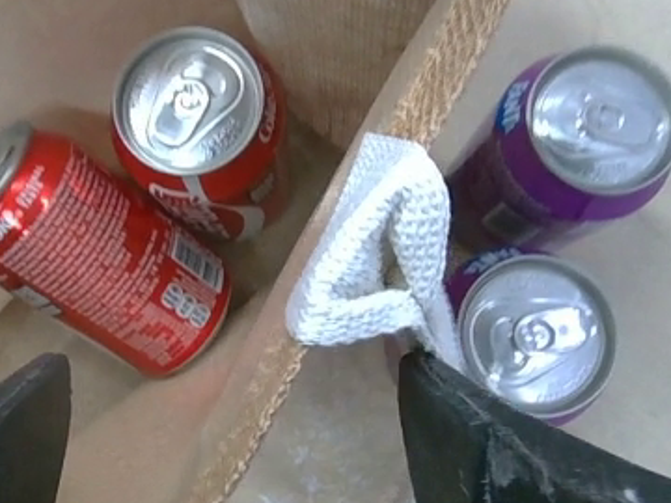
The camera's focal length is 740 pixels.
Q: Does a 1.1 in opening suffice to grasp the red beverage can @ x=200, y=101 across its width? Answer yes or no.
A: no
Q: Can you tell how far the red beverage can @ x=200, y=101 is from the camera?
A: approx. 10.1 in
